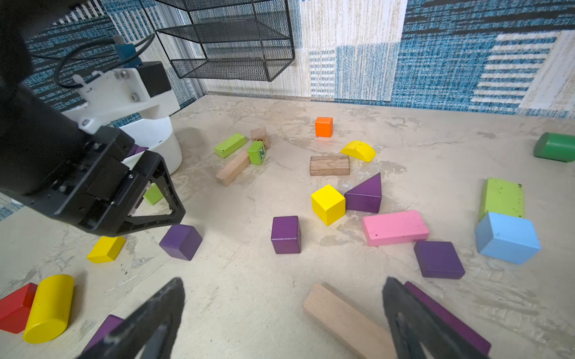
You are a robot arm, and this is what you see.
The separation between the fingertips and the yellow cube at x=328, y=201 measures 15.8 centimetres.
The separation between the fingertips and the purple block at x=286, y=233 measures 12.6 centimetres.
